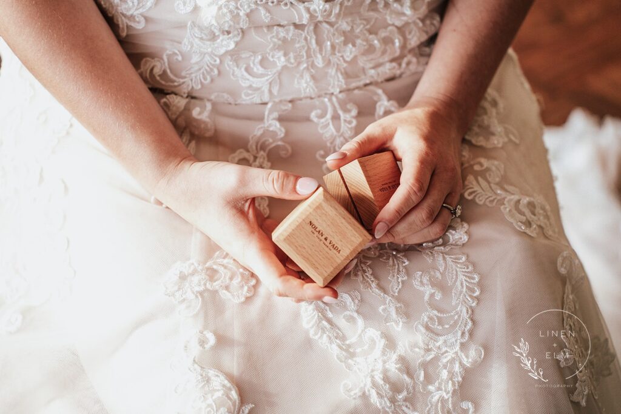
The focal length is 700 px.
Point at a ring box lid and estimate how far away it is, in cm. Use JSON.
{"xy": [365, 185], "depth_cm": 45.1}
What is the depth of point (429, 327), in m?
0.450
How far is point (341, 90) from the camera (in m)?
0.534
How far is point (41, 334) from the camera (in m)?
0.470
